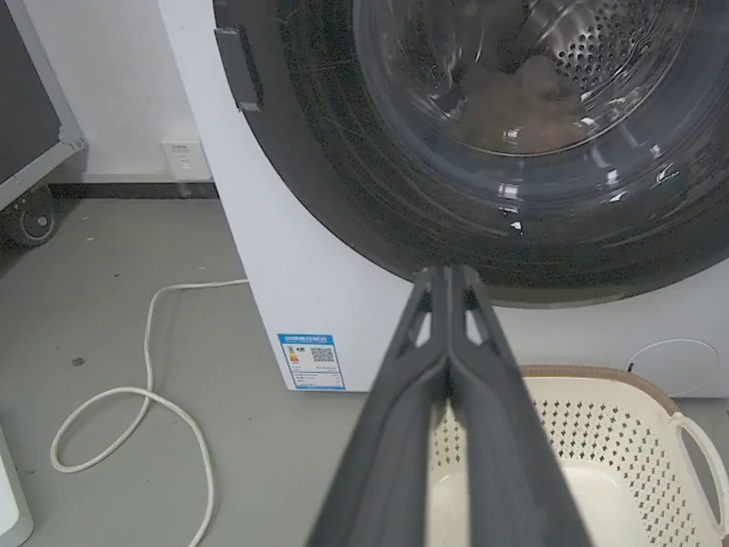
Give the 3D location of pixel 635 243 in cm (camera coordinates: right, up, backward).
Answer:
(24.3, 2.6, -40.7)

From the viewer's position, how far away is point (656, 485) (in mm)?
480

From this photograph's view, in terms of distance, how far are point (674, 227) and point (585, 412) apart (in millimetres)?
250

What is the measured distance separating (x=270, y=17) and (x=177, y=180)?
3.019 ft

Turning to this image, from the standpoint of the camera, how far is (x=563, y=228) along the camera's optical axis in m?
0.43

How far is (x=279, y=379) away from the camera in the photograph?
0.77 metres

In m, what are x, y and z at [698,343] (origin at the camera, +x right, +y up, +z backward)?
(0.395, -0.086, -0.525)

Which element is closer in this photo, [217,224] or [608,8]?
[608,8]

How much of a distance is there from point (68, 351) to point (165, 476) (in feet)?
1.13

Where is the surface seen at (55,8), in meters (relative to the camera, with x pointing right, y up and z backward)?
(-0.605, 0.523, -1.032)

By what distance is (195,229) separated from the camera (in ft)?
3.76

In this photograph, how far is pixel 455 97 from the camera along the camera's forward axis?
17.28 inches

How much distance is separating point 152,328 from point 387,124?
648 mm

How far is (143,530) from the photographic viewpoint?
25.00 inches

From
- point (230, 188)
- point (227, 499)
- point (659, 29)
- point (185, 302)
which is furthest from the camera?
point (185, 302)

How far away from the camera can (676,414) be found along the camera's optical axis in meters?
0.44

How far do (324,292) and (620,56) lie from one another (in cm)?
38.8

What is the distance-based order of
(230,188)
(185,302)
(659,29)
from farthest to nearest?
(185,302), (230,188), (659,29)

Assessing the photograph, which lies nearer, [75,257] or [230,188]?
[230,188]

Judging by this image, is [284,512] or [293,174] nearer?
[293,174]

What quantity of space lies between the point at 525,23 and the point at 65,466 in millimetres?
781

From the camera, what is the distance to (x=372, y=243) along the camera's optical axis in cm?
47.5

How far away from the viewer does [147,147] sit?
3.936ft
